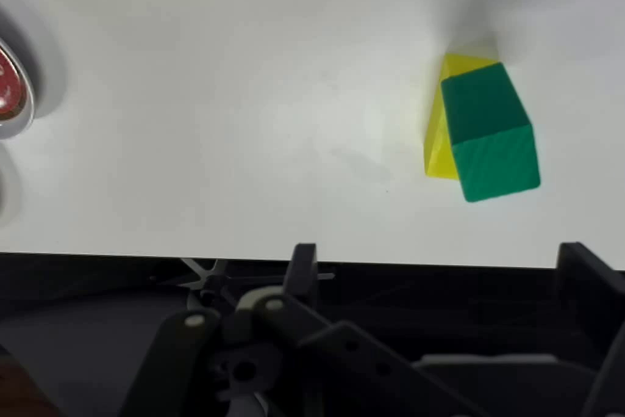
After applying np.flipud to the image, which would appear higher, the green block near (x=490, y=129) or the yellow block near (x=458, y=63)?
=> the green block
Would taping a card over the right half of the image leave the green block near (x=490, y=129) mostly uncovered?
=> no
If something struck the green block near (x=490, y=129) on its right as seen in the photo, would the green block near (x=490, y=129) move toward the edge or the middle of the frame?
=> the middle
